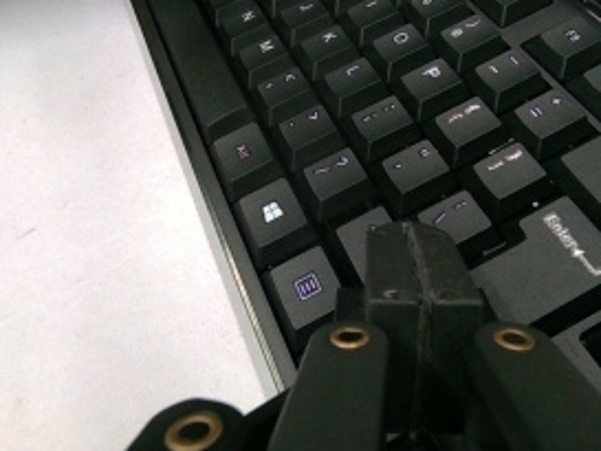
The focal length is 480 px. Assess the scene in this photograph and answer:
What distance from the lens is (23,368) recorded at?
144mm

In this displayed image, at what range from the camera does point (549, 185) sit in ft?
0.365

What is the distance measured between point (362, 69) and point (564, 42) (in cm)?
5.8

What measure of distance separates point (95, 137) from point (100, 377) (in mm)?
91

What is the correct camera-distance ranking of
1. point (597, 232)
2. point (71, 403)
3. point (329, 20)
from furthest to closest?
point (329, 20) → point (71, 403) → point (597, 232)

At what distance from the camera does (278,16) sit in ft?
0.554

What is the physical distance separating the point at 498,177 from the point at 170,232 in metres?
0.099

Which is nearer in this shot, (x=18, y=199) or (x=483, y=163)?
(x=483, y=163)

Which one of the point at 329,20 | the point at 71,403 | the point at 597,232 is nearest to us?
the point at 597,232

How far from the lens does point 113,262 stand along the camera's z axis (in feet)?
0.506

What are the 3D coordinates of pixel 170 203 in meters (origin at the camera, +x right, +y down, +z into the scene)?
(-0.041, -0.007, 0.160)

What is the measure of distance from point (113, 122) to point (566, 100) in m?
0.155

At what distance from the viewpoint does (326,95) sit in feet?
0.480

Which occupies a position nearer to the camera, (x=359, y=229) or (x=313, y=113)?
(x=359, y=229)

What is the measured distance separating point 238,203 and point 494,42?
88 millimetres

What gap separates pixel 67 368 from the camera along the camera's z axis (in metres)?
0.140

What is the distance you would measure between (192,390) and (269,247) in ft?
0.137

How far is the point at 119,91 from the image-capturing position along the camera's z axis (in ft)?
0.639

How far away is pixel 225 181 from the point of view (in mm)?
140

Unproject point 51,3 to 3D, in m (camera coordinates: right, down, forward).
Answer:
(-0.116, -0.105, 0.239)

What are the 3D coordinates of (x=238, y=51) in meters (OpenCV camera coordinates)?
(-0.020, -0.059, 0.165)

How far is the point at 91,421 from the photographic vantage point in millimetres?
130

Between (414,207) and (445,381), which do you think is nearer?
(445,381)
